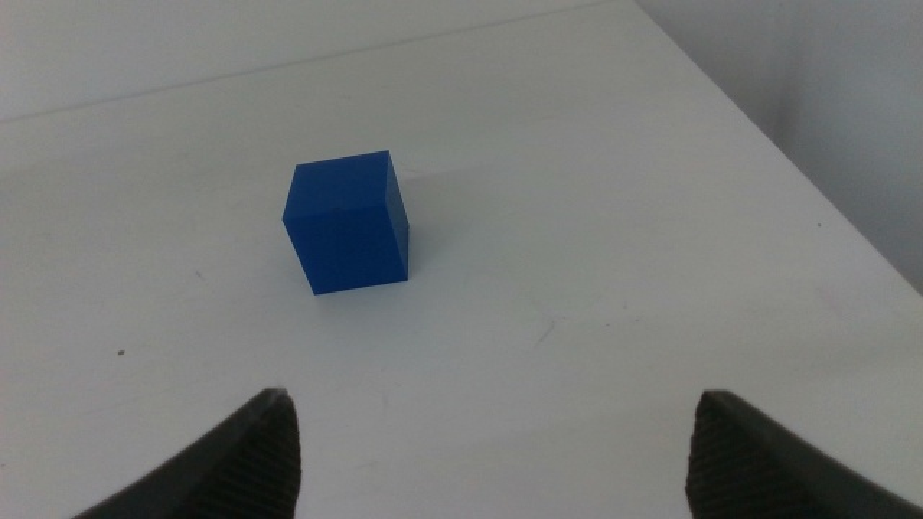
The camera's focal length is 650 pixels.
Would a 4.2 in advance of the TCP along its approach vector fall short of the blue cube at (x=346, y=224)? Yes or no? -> Yes.
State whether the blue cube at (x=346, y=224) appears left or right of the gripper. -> I'm going with left.
